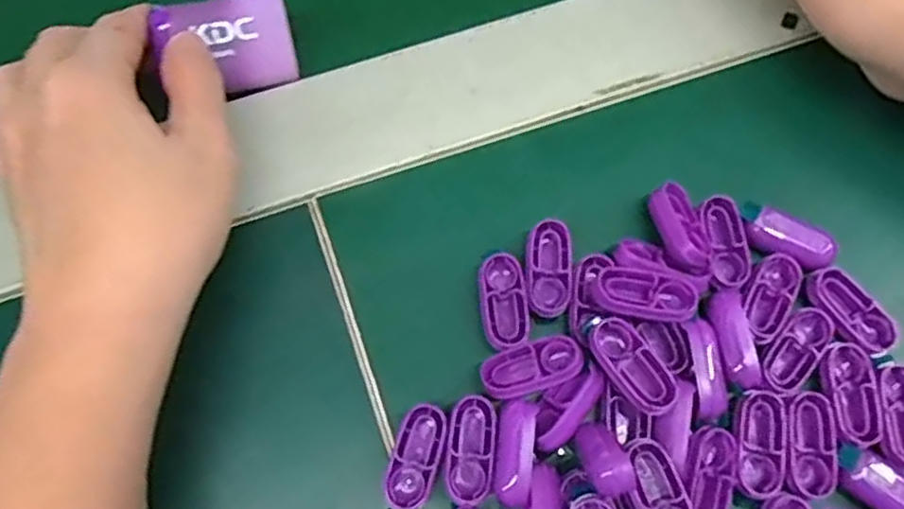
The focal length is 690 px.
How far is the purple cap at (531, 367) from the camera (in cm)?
22.9
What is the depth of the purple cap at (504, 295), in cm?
23.8
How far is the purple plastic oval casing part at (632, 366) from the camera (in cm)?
22.5
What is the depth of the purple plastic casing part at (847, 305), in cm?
24.0
